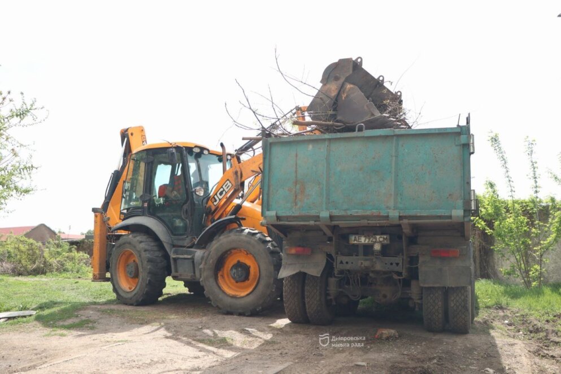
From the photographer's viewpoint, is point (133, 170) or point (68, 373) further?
point (133, 170)

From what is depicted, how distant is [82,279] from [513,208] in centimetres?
1345

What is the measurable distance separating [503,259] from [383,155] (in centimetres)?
752

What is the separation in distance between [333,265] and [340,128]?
205cm

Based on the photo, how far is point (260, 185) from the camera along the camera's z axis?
33.3ft

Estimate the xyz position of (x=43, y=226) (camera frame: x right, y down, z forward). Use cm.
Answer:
(-2038, 342, 4550)

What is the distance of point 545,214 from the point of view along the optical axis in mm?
11930

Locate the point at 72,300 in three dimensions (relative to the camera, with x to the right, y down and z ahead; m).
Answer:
(-4.19, 2.29, 10.64)

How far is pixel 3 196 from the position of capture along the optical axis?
15680mm

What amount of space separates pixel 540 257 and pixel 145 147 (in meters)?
8.46

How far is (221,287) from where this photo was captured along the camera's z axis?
903 cm

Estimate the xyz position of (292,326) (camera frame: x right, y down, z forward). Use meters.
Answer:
(0.18, 2.03, 7.69)

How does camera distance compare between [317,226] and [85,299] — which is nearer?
[317,226]

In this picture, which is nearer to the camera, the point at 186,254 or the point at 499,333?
the point at 499,333

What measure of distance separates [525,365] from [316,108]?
4.52 metres

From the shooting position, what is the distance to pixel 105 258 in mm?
11250

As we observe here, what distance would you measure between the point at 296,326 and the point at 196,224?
3.23 m

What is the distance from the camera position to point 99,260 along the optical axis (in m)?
11.1

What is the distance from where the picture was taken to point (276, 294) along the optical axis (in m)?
8.54

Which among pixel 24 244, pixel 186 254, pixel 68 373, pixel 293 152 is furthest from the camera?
pixel 24 244

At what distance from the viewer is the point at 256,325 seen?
310 inches

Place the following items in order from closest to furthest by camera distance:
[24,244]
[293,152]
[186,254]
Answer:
[293,152] < [186,254] < [24,244]

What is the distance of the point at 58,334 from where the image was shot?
744 centimetres
